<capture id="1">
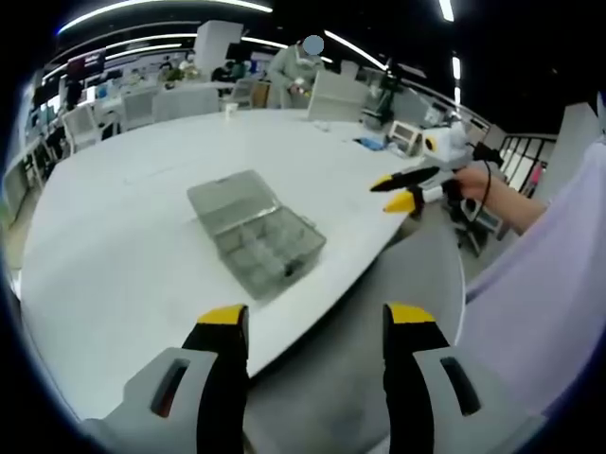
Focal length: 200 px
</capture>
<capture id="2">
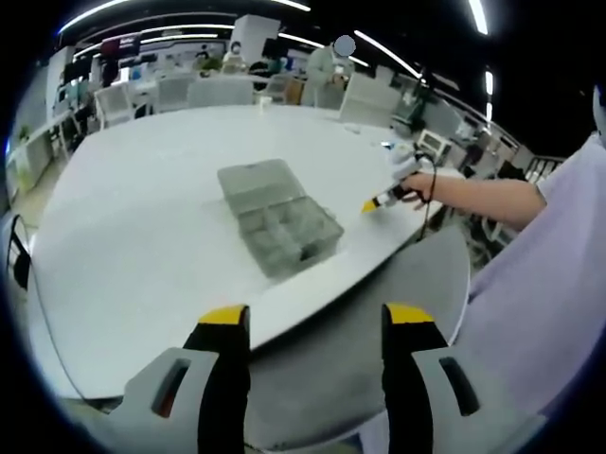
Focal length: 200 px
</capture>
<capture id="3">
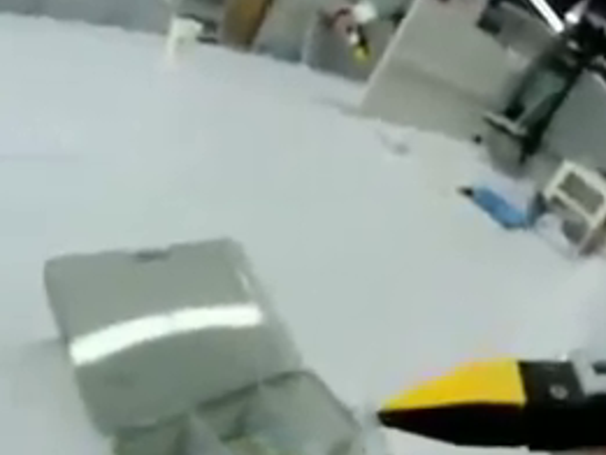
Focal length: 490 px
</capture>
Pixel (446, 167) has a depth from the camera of 50 inches.
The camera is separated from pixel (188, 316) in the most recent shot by 13 inches.
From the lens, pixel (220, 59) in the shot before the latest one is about 91 inches away.
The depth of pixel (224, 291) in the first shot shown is 11 inches.
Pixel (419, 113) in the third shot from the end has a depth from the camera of 177 inches.
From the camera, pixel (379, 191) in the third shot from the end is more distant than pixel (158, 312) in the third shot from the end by 6 inches.
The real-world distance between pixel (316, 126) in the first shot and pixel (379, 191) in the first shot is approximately 37 inches.
